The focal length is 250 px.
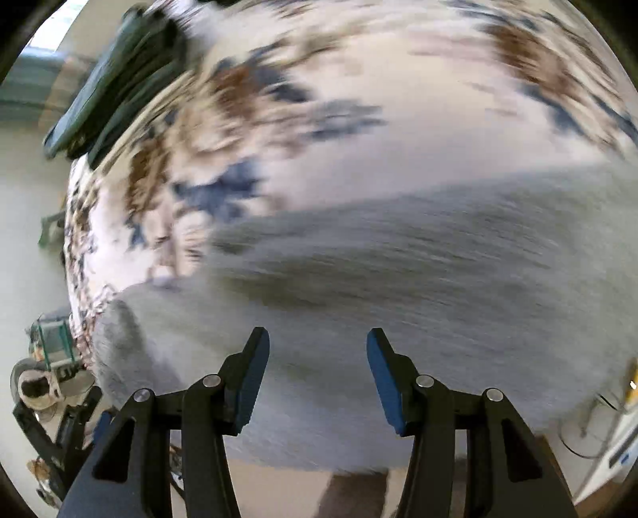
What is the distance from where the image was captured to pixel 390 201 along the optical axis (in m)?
0.142

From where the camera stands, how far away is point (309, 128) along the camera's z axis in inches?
6.09

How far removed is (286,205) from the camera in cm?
16.5

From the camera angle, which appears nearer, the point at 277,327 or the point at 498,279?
the point at 498,279

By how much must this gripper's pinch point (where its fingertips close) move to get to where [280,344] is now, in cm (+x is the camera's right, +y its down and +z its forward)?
(-2.4, 1.4, 4.3)

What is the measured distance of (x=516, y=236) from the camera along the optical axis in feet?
0.380

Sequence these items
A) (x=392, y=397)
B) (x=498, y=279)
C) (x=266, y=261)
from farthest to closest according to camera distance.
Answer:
(x=266, y=261) → (x=498, y=279) → (x=392, y=397)

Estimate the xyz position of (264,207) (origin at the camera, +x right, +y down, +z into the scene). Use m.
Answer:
(-0.034, -0.049, 0.170)

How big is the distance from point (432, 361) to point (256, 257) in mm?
141

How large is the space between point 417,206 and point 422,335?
0.080 metres

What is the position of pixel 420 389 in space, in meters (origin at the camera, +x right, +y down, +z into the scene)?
(0.035, 0.038, 0.069)

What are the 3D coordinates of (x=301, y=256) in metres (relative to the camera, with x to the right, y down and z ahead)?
(-0.008, -0.012, 0.164)

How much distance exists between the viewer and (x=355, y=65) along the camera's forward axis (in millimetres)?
137

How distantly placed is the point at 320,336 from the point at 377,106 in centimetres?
16.5

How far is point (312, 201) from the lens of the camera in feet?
0.520

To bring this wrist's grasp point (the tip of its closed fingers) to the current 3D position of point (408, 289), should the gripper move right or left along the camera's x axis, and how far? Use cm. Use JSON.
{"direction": "right", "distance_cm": 5.8}

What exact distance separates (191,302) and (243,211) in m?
0.094

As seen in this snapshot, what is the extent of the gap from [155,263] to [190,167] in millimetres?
102

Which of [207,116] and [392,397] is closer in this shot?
[392,397]

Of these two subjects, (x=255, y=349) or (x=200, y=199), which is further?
(x=200, y=199)

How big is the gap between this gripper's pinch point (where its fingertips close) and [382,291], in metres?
0.053

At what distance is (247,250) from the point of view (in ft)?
0.583

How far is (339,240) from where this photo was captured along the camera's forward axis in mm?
155

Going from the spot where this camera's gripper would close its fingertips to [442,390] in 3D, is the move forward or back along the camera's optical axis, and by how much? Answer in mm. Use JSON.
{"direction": "back", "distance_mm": 63}

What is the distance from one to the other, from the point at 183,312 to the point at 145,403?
0.158m

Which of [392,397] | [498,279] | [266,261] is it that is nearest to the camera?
[392,397]

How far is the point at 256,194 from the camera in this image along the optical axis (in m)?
0.171
